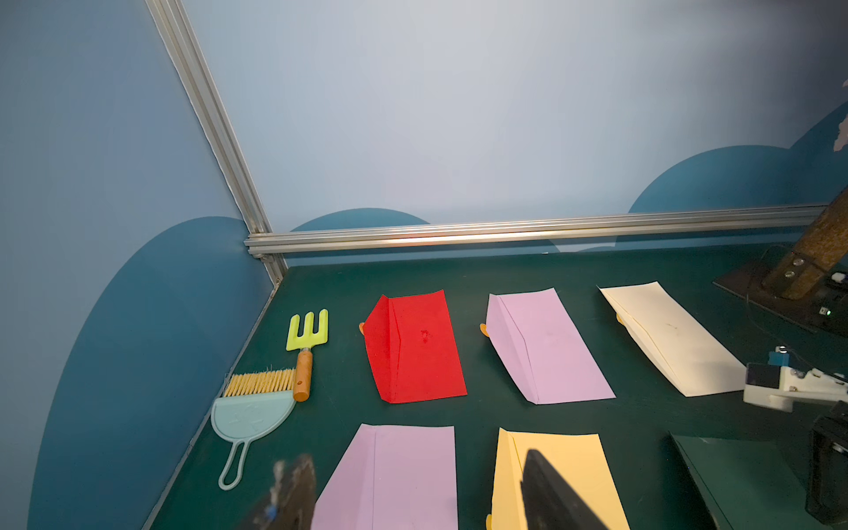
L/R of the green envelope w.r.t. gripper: Right
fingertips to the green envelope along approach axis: 125 millimeters
